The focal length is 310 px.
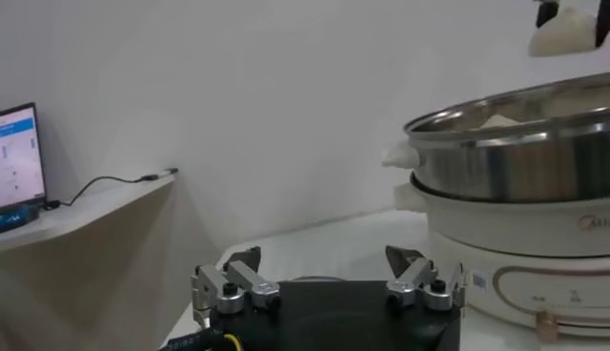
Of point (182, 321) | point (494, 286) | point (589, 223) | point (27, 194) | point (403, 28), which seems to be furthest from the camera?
point (27, 194)

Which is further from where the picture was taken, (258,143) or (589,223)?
(258,143)

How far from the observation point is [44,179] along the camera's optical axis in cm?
72.1

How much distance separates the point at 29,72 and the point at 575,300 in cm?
105.7

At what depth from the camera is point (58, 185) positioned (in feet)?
2.560

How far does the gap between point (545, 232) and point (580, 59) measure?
590 millimetres

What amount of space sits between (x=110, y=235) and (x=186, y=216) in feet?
0.709

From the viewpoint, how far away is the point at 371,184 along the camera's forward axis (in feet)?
2.415

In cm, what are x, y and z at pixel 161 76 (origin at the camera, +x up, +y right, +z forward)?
(23.0, -33.2, 70.6)

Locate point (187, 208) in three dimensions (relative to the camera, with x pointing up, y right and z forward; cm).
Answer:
(-7.4, -30.0, 77.7)

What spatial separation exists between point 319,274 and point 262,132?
1.146ft

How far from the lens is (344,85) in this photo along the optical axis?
0.687m

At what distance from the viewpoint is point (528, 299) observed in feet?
1.000

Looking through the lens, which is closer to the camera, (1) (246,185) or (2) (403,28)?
(2) (403,28)

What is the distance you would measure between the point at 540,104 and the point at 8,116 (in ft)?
3.572

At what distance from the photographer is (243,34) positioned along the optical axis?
0.675 m

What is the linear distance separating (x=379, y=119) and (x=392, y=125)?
0.031m

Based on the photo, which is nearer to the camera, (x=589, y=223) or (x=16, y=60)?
(x=589, y=223)

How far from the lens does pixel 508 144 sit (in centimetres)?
26.9

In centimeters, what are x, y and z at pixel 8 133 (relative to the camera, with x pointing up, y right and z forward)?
(10.6, -70.3, 72.7)

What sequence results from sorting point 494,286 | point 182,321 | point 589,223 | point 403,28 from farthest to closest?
point 403,28
point 182,321
point 494,286
point 589,223

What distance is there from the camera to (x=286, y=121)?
71.3 cm

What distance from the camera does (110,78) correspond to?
714mm
